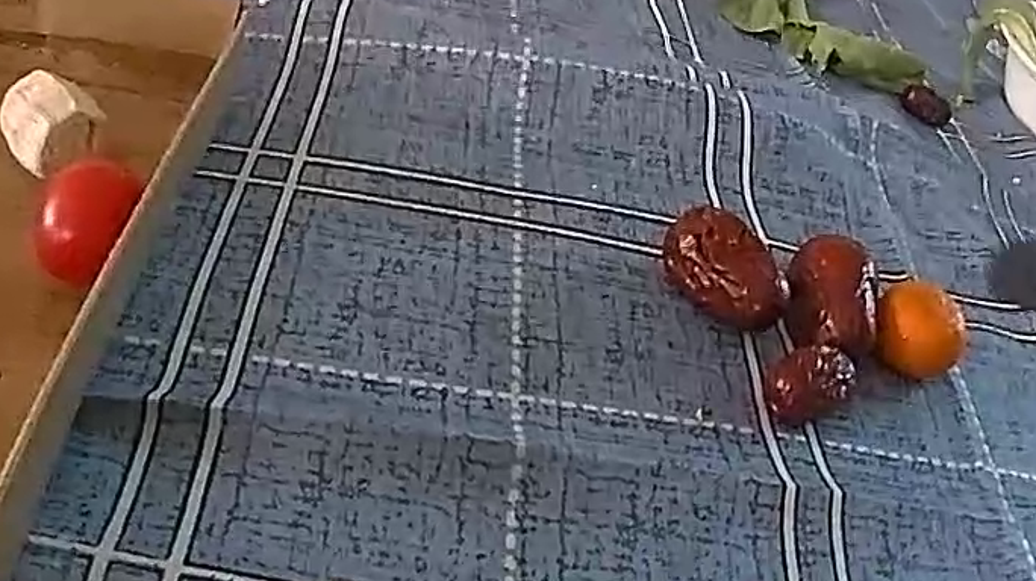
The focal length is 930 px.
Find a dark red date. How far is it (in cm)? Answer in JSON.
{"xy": [712, 257], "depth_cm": 26.7}
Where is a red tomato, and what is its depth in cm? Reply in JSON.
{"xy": [81, 217], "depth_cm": 19.5}
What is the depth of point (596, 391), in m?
0.25
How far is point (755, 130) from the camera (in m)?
0.34
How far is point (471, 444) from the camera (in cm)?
22.0
